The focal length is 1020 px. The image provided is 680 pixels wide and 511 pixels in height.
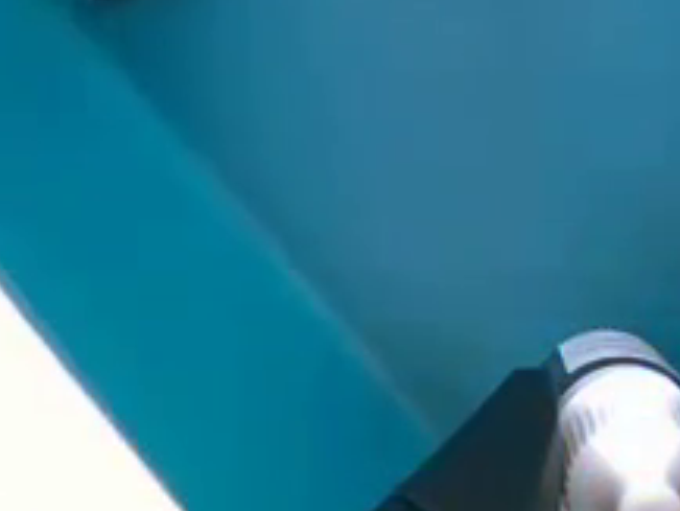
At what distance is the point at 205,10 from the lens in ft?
0.56

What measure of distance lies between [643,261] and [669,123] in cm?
2.2

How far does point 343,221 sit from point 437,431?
0.04 m

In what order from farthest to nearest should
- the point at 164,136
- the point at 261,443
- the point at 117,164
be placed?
the point at 164,136
the point at 117,164
the point at 261,443

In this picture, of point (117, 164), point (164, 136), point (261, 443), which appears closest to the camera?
point (261, 443)

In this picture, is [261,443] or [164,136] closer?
[261,443]

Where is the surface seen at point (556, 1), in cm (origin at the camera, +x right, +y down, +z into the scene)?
(3.4, -4.0, 15.7)

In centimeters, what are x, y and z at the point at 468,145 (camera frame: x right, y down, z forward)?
(2.1, -1.7, 15.9)

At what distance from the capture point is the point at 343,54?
0.17 m

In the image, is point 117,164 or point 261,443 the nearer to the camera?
point 261,443

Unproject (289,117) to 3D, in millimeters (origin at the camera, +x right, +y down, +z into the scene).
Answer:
(-7, -22, 167)

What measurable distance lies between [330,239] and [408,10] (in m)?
0.04

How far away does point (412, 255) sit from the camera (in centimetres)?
16.1

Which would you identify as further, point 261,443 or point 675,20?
point 675,20

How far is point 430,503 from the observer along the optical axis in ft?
0.24

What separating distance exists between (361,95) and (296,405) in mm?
54

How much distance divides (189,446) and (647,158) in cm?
8.3

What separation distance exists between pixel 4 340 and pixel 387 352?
2.52 inches

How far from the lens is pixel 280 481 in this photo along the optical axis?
0.12 metres

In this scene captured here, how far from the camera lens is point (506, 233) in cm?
15.7

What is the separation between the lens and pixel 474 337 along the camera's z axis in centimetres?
15.7

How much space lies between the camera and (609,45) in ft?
0.51

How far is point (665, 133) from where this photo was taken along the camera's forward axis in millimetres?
151
